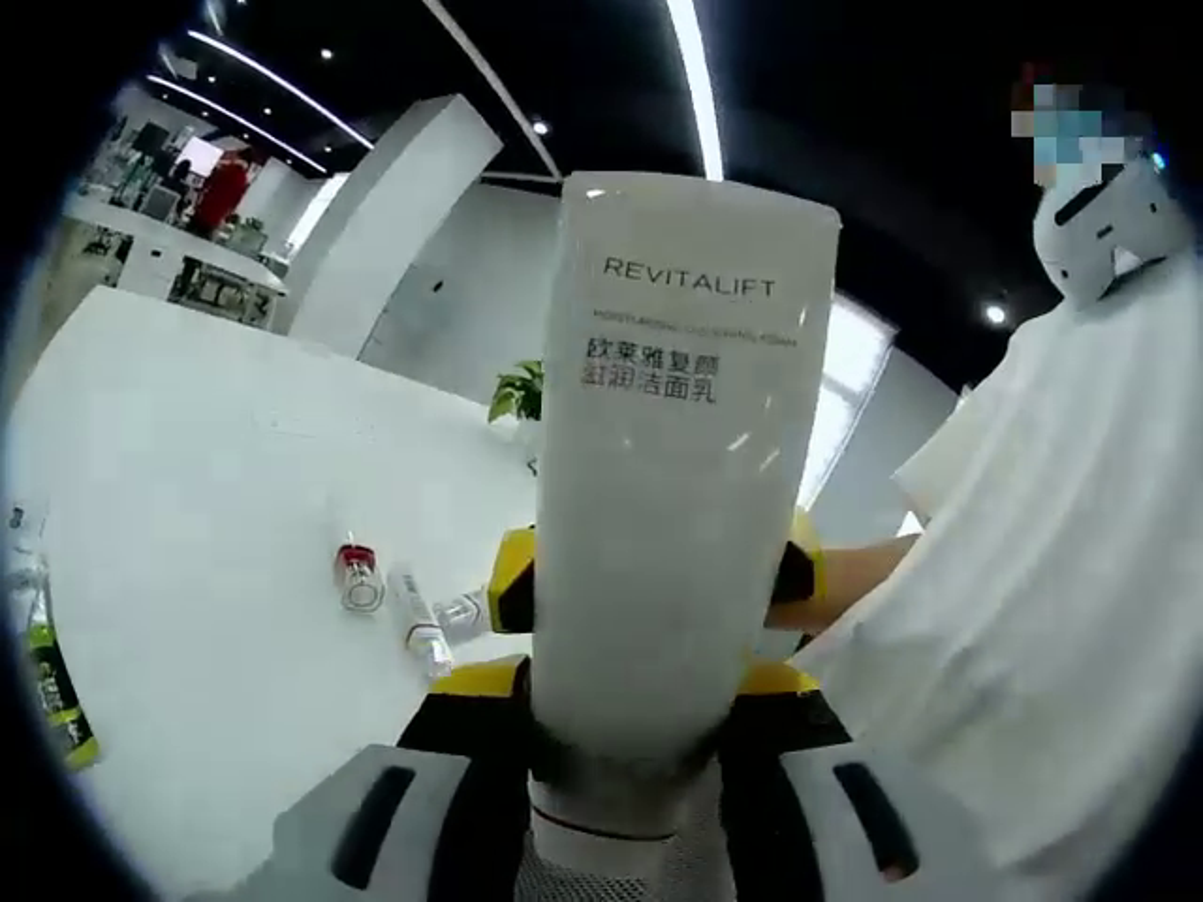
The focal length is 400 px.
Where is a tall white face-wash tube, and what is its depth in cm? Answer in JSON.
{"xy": [690, 292], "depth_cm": 5.7}
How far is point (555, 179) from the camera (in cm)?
277.2
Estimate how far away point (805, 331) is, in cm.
6.1
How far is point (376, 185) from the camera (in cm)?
181.8
